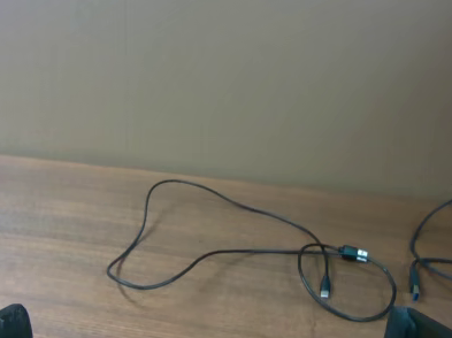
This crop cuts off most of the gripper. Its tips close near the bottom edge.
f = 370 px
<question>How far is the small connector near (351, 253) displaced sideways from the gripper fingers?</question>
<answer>Right 16.3cm</answer>
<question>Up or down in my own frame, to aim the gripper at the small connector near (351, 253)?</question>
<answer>Down</answer>
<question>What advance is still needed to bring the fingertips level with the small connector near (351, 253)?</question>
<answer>30.3cm</answer>
